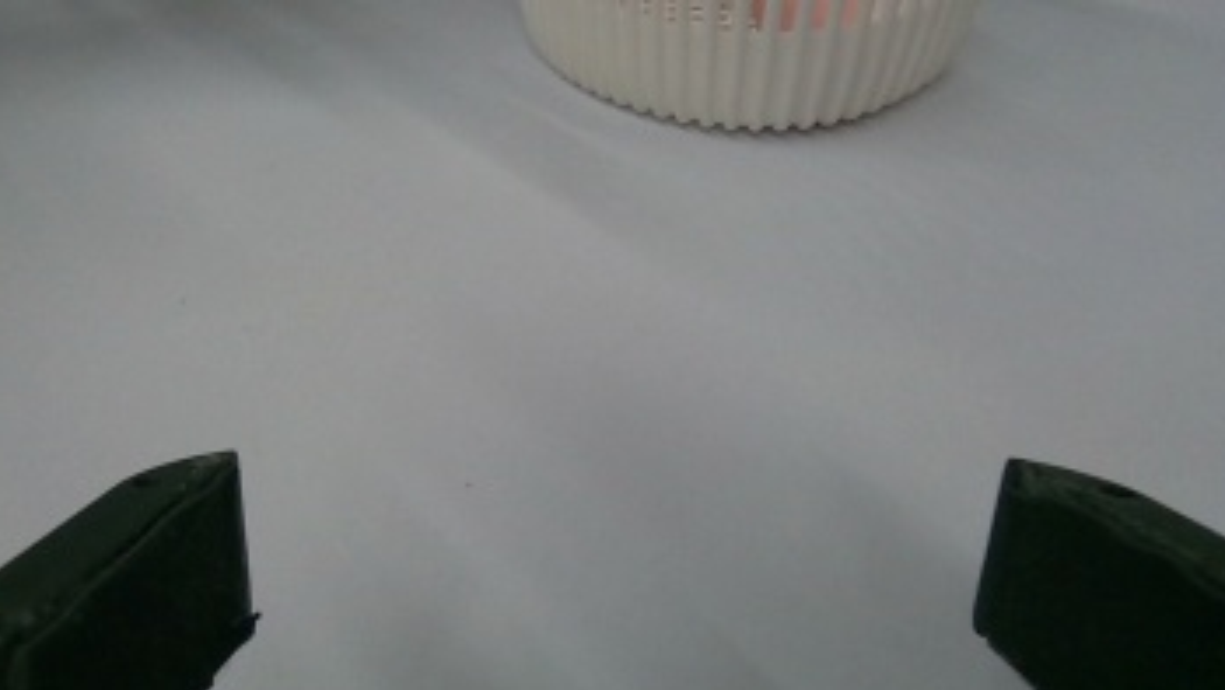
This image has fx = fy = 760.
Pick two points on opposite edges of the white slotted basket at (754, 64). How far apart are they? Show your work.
Actual size ≈ 11.7 cm
Opposite edges: (554, 64), (946, 64)
Size in pixels = 946 - 554 = 392 px
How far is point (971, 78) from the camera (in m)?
0.234
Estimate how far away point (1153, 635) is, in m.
0.063
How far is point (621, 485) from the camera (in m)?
0.154
